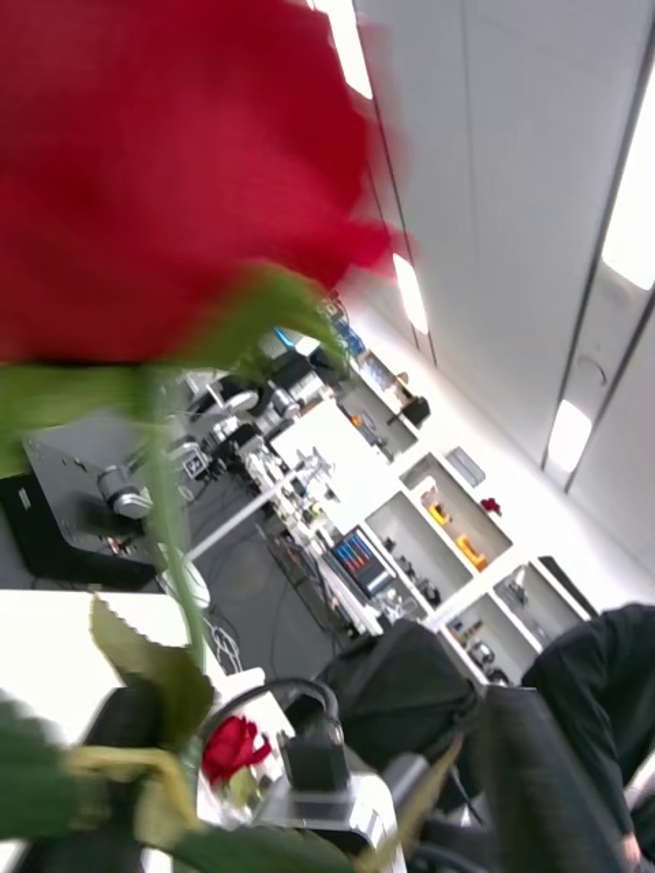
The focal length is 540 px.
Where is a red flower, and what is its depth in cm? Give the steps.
Pixel: (232, 744)
Opposite edges: (219, 728), (241, 767)
Size in the image = √((241 − 219)² + (767 − 728)²) = 45 px
Actual size ≈ 5.7 cm
Distance from the camera = focal length × actual size / size in the image = 540 × 5.7 / 45 = 68.4 cm
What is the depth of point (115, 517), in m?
2.451
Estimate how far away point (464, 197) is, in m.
3.676
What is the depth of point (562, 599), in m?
5.025
